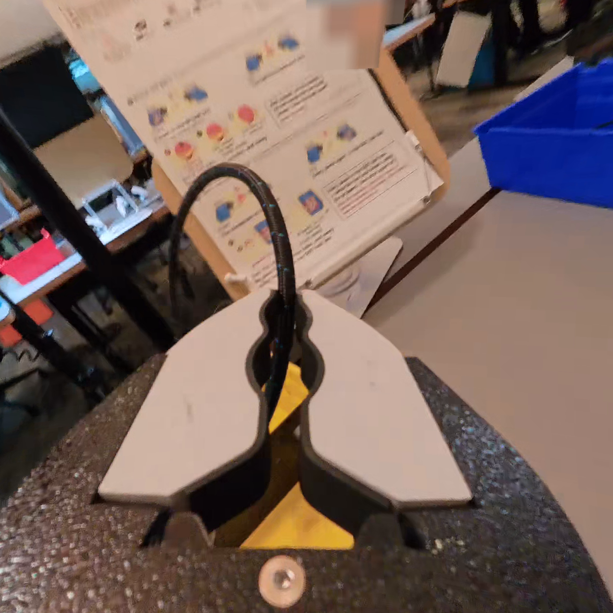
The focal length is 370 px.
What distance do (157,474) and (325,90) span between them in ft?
1.661

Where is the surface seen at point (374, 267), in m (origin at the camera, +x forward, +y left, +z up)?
(0.600, -0.104, 0.059)

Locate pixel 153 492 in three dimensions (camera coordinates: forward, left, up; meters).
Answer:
(0.061, 0.026, -0.032)

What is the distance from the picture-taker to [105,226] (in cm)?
158.5

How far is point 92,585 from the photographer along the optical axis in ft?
0.148

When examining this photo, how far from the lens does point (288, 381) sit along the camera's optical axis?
367 mm

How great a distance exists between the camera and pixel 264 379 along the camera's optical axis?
10.6cm

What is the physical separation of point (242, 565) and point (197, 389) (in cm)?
4.1

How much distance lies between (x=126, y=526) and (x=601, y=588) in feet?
0.228

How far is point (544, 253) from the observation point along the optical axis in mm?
487

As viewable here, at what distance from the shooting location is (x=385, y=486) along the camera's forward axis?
6.4cm

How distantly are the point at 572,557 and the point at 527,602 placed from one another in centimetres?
1.2

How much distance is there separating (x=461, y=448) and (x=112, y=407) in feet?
0.234

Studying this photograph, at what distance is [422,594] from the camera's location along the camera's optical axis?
0.047 metres

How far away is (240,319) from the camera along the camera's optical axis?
0.350ft

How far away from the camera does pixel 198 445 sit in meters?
0.069

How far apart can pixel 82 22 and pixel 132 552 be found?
54.9 cm

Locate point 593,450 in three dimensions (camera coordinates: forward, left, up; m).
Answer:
(0.297, -0.219, -0.112)
